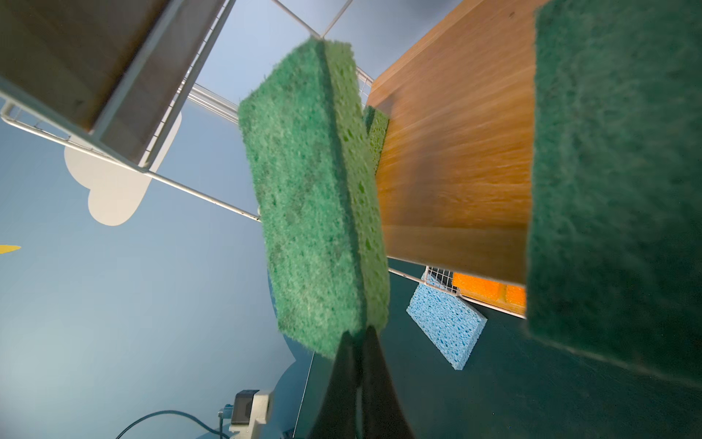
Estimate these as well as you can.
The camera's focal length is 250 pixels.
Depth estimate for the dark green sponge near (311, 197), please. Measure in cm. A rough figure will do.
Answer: 9
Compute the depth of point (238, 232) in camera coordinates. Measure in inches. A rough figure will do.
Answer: 27
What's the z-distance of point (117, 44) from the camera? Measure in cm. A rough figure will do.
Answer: 11
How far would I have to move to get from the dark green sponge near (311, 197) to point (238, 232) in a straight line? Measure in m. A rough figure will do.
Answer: 0.67
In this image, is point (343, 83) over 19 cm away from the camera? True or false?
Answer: False
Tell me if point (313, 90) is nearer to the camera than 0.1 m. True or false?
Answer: True
